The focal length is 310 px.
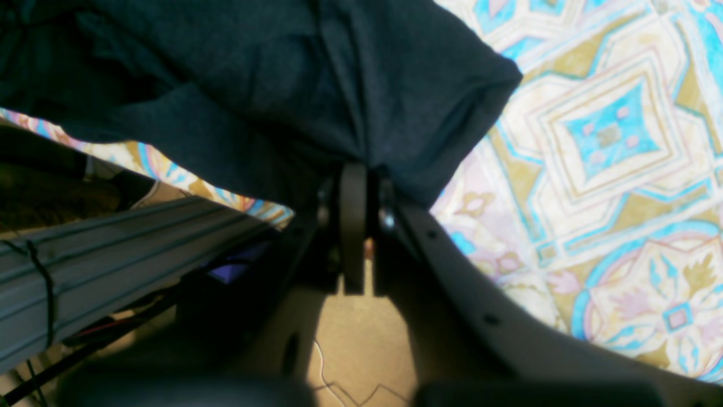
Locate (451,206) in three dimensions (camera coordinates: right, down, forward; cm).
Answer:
(4.3, 0.1, 14.8)

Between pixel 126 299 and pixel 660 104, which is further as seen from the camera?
pixel 126 299

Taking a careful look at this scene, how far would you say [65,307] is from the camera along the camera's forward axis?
0.220 metres

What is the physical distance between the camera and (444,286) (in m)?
0.062

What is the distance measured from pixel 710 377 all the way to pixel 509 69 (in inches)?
6.51

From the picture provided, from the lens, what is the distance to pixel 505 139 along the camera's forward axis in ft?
0.450

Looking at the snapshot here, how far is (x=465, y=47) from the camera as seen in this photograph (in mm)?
115

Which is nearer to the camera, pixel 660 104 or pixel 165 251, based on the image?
pixel 660 104

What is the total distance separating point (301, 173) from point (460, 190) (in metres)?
0.074

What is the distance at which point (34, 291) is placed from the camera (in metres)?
0.204

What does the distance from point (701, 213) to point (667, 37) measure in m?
0.073

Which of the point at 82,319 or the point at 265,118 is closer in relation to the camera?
the point at 265,118

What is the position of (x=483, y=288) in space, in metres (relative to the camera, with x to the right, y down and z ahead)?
(0.025, 0.017, 0.063)

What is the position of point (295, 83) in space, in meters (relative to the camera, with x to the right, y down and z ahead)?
(-0.027, -0.050, 0.127)

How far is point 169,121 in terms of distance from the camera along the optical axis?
0.127 meters

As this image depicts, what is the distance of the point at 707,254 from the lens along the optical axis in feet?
0.420

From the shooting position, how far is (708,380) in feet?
0.447

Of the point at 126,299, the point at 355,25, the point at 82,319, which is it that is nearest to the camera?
the point at 355,25

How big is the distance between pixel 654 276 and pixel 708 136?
2.39 inches

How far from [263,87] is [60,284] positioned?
0.724 ft

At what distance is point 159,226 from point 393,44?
300 mm

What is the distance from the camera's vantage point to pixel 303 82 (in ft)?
0.416

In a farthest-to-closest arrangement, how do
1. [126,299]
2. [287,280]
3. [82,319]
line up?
1. [126,299]
2. [82,319]
3. [287,280]
